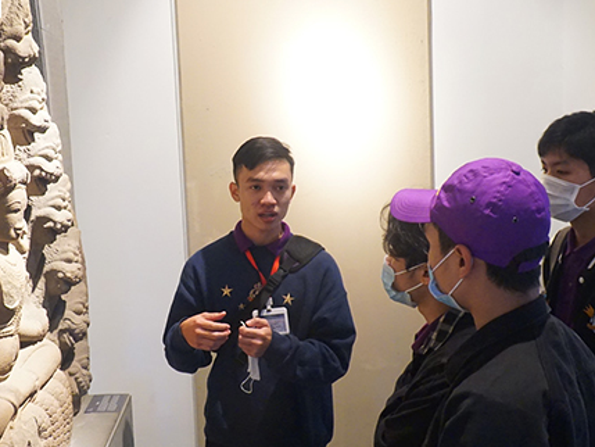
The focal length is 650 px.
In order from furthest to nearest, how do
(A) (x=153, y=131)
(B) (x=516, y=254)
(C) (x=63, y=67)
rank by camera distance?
(A) (x=153, y=131)
(C) (x=63, y=67)
(B) (x=516, y=254)

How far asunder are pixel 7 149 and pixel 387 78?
8.13 feet

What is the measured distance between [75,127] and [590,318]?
2.93m

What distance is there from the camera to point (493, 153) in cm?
402

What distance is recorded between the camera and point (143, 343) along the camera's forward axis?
12.9ft

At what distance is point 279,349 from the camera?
214 centimetres

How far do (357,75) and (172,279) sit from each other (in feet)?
5.39

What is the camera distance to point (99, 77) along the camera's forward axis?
378cm

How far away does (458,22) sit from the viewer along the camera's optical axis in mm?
3917

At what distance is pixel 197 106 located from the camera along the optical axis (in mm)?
3823

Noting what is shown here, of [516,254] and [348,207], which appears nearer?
[516,254]

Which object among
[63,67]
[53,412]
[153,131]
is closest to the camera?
[53,412]

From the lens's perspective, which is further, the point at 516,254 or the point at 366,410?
the point at 366,410

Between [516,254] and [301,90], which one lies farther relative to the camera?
[301,90]

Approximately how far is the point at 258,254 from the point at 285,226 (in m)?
0.16

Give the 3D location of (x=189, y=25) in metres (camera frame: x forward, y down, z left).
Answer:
(3.78, -1.15, 0.63)

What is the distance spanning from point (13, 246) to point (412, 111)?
2569 millimetres

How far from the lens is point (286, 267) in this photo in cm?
235

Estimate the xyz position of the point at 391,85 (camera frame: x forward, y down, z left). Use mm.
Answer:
(3919, -816, -554)

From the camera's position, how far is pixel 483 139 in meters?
4.00

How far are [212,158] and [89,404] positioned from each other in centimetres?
159

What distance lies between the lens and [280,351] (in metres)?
2.15

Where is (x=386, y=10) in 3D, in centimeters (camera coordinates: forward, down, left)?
(386, -124, -51)
